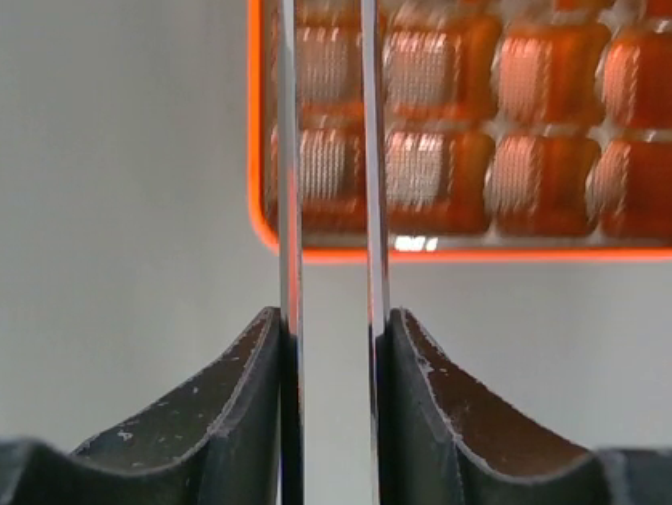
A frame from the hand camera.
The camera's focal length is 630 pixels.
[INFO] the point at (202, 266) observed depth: 0.280 m
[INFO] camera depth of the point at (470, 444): 0.074 m
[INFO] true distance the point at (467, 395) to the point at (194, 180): 0.203 m
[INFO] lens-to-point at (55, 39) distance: 0.256 m
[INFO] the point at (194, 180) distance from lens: 0.272 m
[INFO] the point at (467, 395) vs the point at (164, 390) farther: the point at (164, 390)
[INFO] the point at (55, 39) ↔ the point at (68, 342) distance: 0.129 m
